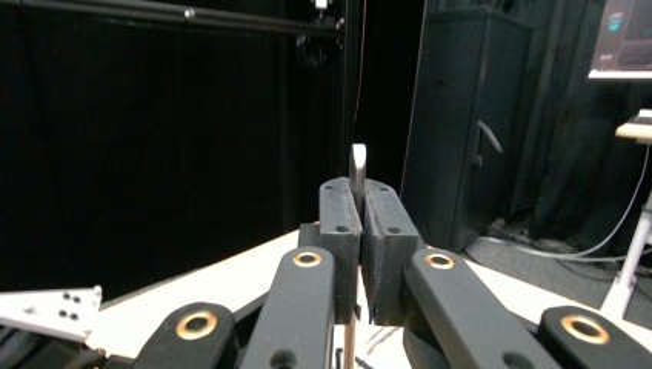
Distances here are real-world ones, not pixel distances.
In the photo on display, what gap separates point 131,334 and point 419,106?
132.8 centimetres

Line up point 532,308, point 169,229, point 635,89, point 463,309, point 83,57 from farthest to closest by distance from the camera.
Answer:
point 635,89, point 169,229, point 83,57, point 532,308, point 463,309

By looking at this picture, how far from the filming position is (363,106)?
148.3 cm

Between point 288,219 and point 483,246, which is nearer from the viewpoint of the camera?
point 288,219

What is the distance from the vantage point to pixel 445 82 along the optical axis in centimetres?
142.9

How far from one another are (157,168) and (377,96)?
900mm

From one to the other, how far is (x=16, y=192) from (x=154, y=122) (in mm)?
398

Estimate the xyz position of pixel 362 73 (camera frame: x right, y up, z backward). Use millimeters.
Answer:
(160, 483, -1449)

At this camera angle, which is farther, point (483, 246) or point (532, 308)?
point (483, 246)

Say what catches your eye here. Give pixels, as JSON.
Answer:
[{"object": "silver utensil handle", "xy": [357, 169]}]

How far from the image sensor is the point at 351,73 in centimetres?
141.8

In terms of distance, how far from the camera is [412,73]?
129.5cm

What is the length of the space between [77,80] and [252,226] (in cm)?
77.6

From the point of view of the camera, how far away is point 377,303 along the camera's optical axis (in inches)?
3.14

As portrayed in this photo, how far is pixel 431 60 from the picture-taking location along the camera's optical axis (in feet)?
4.76

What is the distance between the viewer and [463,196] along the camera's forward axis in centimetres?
149.6

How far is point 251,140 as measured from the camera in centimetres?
130.6

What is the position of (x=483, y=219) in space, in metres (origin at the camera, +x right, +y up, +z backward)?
(0.843, -0.185, -1.775)
